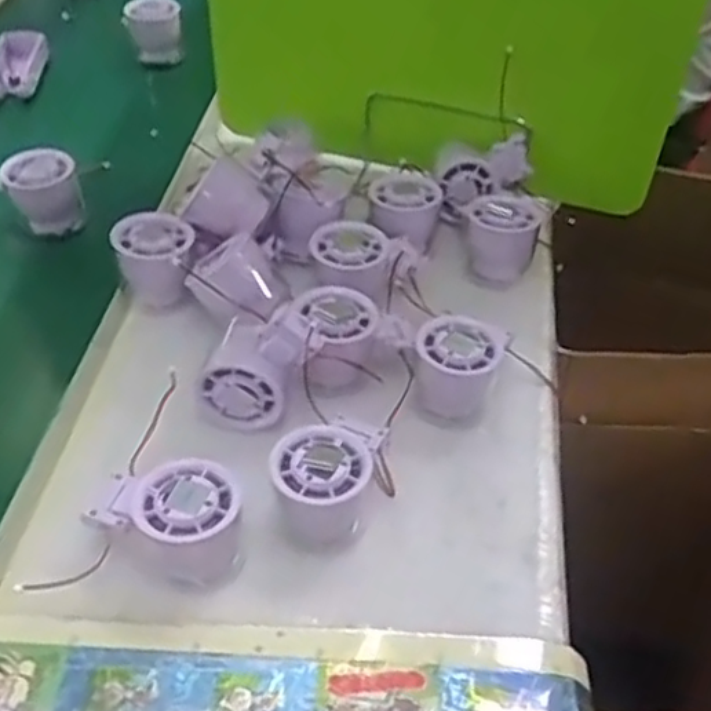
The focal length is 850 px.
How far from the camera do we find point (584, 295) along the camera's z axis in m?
1.223

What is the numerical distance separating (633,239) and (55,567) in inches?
35.19

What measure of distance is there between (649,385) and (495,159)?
0.293 metres

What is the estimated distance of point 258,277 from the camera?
0.621 meters

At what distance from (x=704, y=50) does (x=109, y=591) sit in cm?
96.6

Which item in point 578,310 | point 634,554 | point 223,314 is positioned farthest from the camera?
point 578,310

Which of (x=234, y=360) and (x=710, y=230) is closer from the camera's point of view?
(x=234, y=360)

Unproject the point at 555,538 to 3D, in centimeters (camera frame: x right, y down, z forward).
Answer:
(12.5, 11.3, 51.6)

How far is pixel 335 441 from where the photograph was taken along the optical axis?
50.4 cm

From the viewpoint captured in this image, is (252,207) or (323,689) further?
(252,207)

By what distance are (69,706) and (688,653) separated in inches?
26.03

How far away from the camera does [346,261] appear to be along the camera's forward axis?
0.635m

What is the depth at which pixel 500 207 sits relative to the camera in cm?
67.5

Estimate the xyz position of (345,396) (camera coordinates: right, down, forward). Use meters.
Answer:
(-0.007, 0.029, 0.600)

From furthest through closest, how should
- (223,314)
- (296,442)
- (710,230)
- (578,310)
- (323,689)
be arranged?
1. (578,310)
2. (710,230)
3. (223,314)
4. (296,442)
5. (323,689)

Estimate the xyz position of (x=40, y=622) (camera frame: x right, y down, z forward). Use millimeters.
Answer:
(-172, 146, 463)

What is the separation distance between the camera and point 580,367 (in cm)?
85.4

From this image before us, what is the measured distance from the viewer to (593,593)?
33.87 inches

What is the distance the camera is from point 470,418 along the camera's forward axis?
0.583m

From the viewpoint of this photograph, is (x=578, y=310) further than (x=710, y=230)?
Yes

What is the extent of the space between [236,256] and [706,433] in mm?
513

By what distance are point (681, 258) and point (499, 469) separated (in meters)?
0.711

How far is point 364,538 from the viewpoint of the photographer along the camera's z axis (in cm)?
51.3
